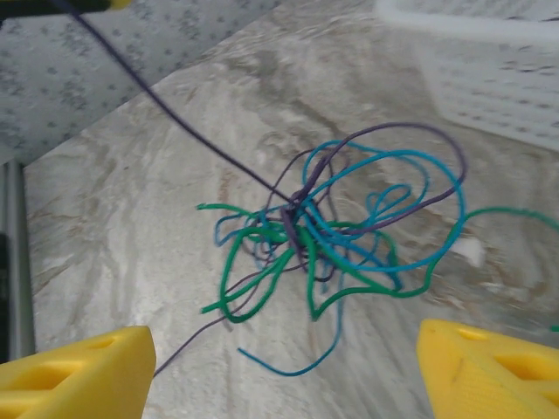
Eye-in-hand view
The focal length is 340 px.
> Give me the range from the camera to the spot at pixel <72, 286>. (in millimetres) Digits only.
310
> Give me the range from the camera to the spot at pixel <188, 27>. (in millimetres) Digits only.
602
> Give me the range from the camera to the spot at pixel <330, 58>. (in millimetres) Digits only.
419
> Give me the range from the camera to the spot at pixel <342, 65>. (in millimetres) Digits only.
400
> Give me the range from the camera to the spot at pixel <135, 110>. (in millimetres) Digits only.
515
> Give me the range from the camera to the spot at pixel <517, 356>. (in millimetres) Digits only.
71
